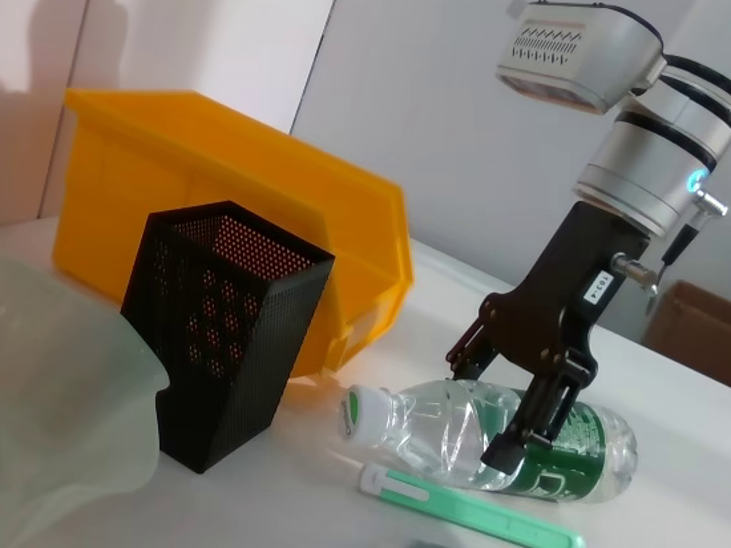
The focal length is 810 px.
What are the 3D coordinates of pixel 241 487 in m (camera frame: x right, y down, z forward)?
(-0.060, 0.104, 0.392)

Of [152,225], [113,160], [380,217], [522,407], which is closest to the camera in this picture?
[152,225]

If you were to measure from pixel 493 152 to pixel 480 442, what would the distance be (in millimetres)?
507

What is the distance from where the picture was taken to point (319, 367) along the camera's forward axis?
0.462 meters

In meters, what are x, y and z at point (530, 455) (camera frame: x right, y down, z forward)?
(0.090, 0.100, 0.448)

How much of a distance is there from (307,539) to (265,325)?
0.335 ft

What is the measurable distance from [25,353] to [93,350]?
0.132ft

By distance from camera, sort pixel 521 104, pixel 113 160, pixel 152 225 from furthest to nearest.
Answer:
pixel 521 104, pixel 113 160, pixel 152 225

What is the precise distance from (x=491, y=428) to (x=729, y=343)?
2294mm

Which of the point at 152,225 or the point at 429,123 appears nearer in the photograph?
the point at 152,225

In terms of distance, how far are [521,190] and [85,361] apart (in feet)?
2.024

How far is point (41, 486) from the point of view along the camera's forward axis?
0.328 meters

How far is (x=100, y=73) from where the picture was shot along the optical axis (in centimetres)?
58.2

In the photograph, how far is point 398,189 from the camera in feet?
1.841

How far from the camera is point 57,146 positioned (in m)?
0.578

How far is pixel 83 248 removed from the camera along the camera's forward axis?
0.511 metres

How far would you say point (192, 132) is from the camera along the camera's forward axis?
1.951 ft

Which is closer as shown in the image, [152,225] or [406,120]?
[152,225]

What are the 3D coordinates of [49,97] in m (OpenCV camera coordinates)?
(-0.213, -0.119, 0.546)

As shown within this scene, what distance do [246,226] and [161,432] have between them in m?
0.116

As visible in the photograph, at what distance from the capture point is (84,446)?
336 mm

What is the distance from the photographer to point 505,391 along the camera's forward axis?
0.473 meters
